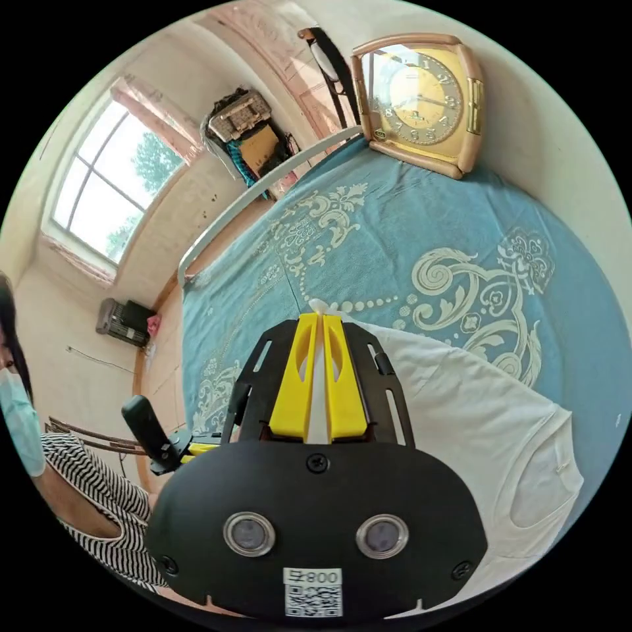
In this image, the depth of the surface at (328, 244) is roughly 41.1 centimeters.
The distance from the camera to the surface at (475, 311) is 22.0 centimeters.
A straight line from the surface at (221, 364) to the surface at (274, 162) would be 211.9 centimeters long.
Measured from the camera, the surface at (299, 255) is 44.3 centimeters away.
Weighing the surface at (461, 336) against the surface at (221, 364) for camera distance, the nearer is the surface at (461, 336).
